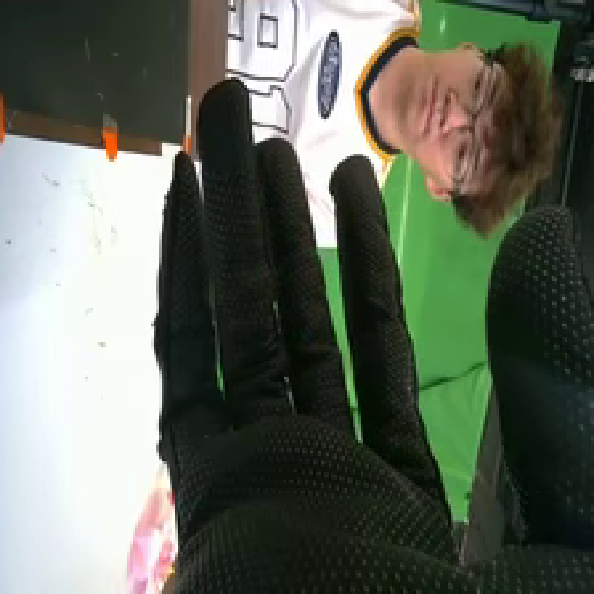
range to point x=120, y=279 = 0.240m.
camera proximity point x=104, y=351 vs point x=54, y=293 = Point x=54, y=293.
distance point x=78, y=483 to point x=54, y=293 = 0.087m.
